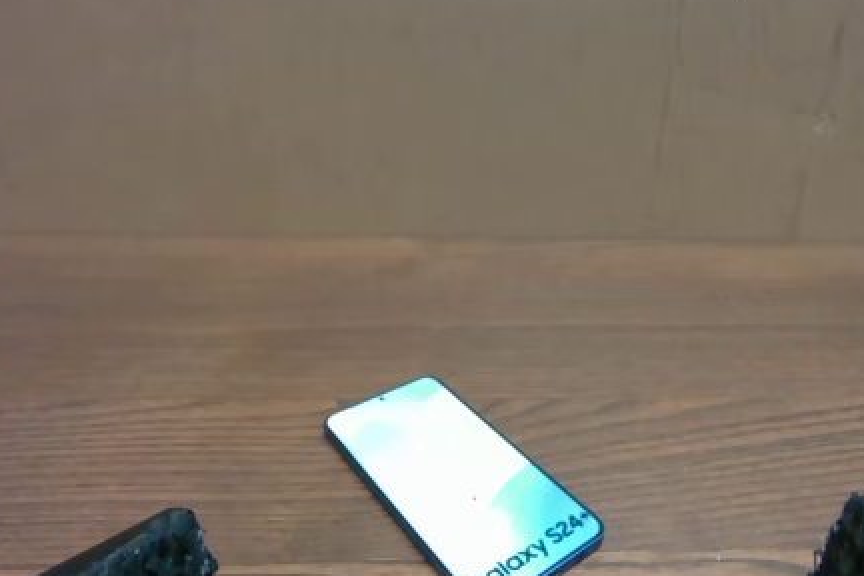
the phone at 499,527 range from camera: 30.5 cm
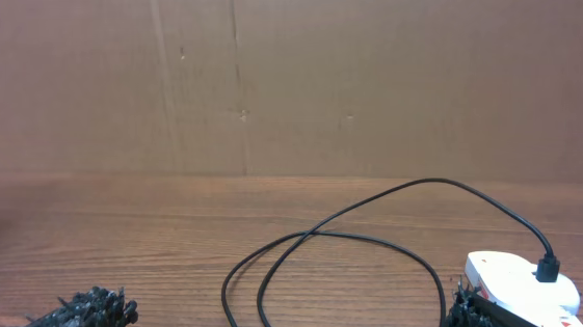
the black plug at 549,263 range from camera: 27.4 cm
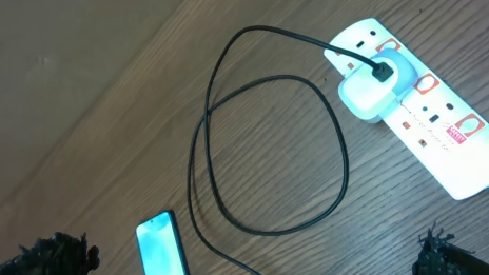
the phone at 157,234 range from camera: 49.0 cm
